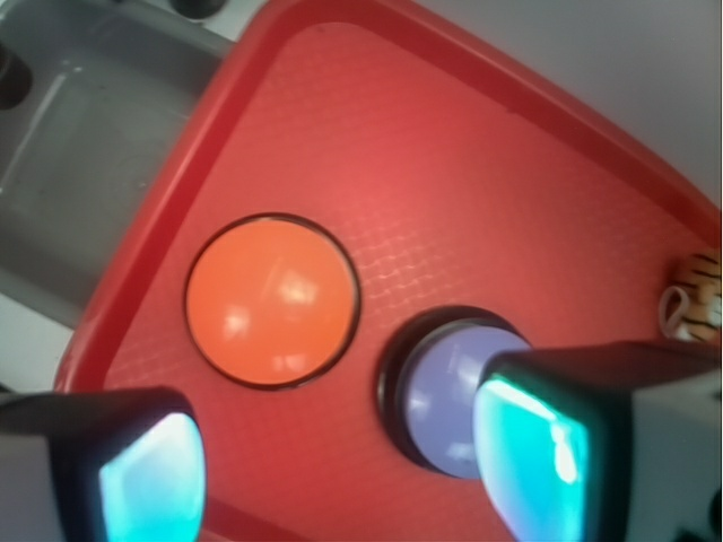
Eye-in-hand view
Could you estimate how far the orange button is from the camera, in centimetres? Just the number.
16
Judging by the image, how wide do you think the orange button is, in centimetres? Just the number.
7
